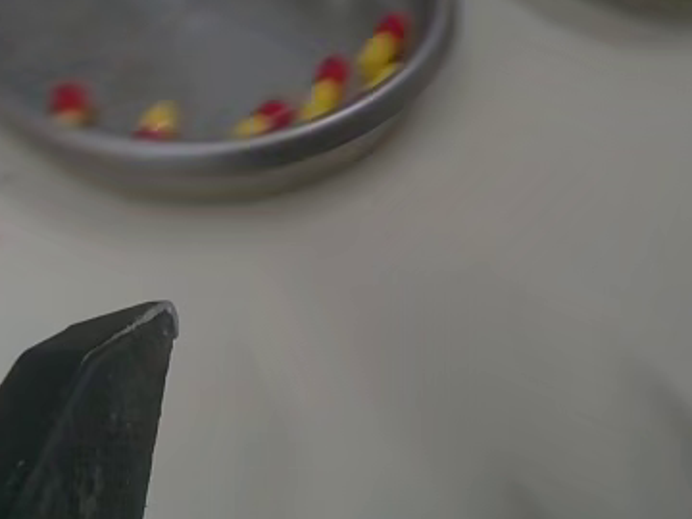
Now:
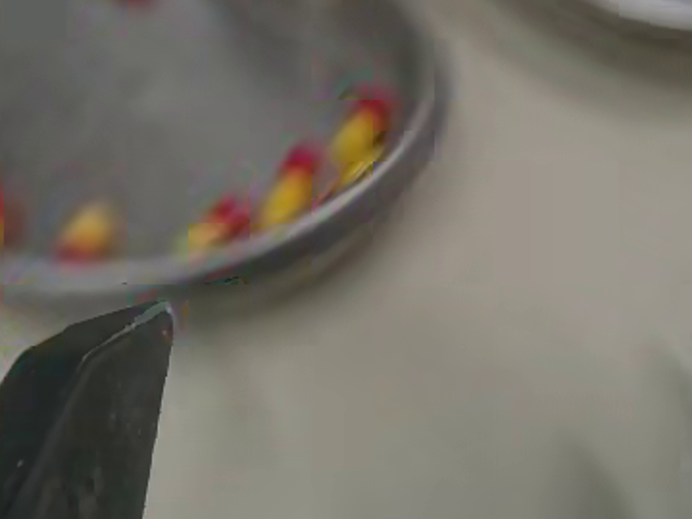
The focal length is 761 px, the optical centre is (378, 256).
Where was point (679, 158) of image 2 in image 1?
[646, 84]
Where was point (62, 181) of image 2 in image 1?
[131, 79]
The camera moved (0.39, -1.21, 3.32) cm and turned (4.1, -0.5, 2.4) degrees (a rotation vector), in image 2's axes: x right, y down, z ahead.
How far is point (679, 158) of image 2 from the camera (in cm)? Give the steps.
In image 1: (646, 84)
Lens distortion: small
With the camera's turn undone = (646, 84) rotated by (-4.1, 0.5, -2.4) degrees = (643, 129)
Disparity in x = 643 - 679 = -36 px
Pixels from centre = 643 - 378 = 265 px
Depth = (focal length * move right - pixels from centre * move ahead) / disparity = (761 * 0.39 - 265 * 3.32) / (-36) = (296.79 - 879.8) / (-36) = -583.01 / (-36) = 16.2 cm
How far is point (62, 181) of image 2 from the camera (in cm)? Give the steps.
In image 1: (131, 79)
Lens distortion: small
With the camera's turn undone = (131, 79) rotated by (-4.1, 0.5, -2.4) degrees = (136, 146)
Disparity in x = 136 - 62 = 74 px
Pixels from centre = 136 - 378 = -242 px
Depth = (focal length * move right - pixels from centre * move ahead) / disparity = (761 * 0.39 - (-242) * 3.32) / 74 = (296.79 - (-803.44)) / 74 = 1100.23 / 74 = 14.9 cm
